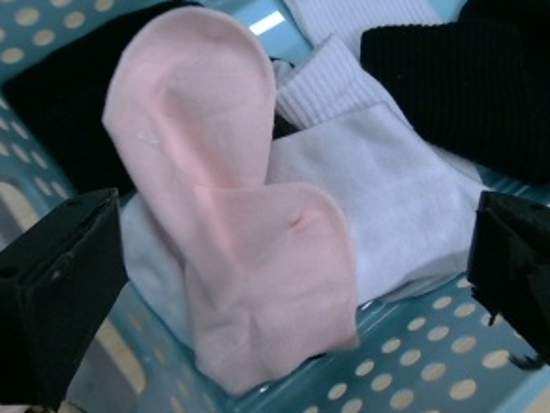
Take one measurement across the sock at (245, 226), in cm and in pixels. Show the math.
Actual size ≈ 15.0 cm
Opposite edges: (164, 16), (298, 362)
Apparent size = √((298 - 164)² + (362 - 16)²) = 371 px
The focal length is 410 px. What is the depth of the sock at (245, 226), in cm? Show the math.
Distance from the camera = focal length × actual size / apparent size = 410 × 15.0 / 371 = 16.6 cm
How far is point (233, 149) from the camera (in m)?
0.17
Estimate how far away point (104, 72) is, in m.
0.18
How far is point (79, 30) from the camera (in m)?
0.18
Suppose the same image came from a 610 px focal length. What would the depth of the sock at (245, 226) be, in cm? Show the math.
Distance from the camera = focal length × actual size / apparent size = 610 × 15.0 / 371 = 24.7 cm
